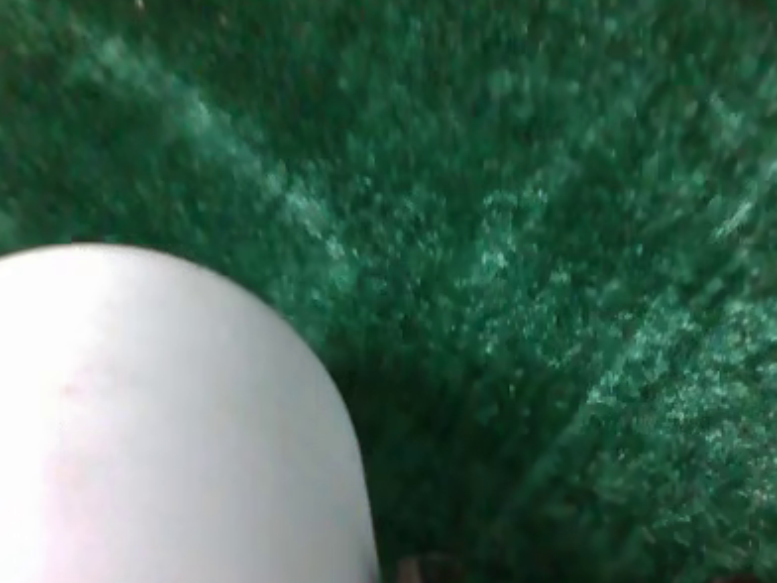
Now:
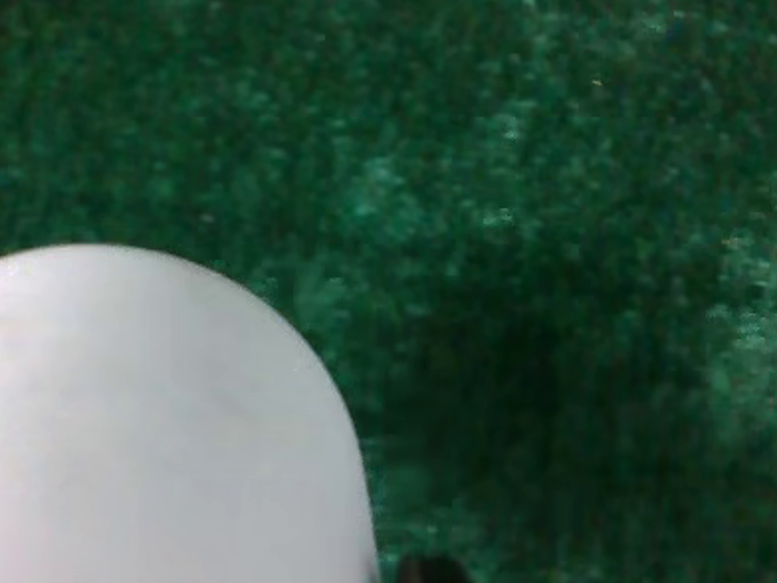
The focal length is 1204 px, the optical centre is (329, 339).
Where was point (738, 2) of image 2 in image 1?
out of view
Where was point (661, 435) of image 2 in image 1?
out of view
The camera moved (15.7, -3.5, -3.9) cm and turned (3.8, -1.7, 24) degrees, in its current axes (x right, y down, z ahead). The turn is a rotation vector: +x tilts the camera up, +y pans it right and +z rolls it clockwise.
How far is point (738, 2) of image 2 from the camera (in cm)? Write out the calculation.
In image 1: out of view, so can't triangulate
Depth ≈ 26.6 cm
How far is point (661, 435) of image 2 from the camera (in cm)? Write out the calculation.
In image 1: out of view, so can't triangulate
Depth ≈ 28.9 cm
